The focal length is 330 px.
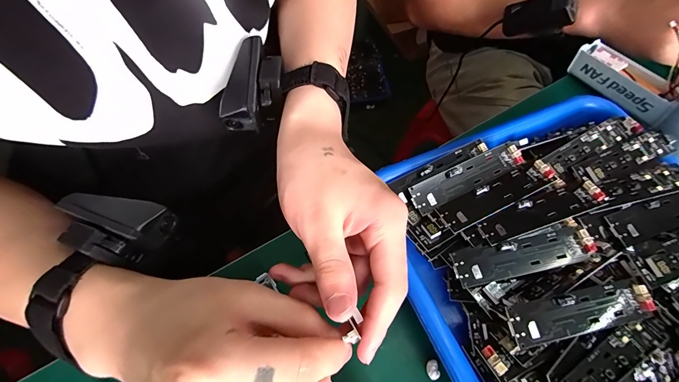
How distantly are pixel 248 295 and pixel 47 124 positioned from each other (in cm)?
16.9

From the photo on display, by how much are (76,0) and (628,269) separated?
386mm

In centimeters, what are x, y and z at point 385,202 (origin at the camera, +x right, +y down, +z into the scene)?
(2.6, 0.7, 18.4)

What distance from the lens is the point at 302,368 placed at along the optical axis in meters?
0.141

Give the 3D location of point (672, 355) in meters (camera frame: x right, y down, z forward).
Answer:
(0.200, 0.099, 0.196)

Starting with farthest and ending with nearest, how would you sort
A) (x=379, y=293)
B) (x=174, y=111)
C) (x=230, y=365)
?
(x=174, y=111)
(x=379, y=293)
(x=230, y=365)

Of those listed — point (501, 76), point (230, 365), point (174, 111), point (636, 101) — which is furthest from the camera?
point (501, 76)

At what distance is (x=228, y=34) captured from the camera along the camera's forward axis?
251 millimetres

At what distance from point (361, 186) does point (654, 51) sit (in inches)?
13.45

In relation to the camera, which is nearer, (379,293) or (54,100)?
(379,293)

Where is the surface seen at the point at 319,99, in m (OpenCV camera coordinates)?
(-0.014, -0.063, 0.226)

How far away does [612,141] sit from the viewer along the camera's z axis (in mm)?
268

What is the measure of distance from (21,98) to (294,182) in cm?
16.3

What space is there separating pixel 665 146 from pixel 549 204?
0.410 feet

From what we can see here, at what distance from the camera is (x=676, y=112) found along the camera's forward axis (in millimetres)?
275

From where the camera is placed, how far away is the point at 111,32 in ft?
0.676

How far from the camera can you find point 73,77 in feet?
0.653

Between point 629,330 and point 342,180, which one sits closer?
point 342,180

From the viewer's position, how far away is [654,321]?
0.689ft

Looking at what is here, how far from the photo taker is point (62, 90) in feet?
0.650

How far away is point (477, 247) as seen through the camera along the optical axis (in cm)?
22.8

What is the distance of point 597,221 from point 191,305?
0.276 metres

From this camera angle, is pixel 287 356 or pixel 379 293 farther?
pixel 379 293
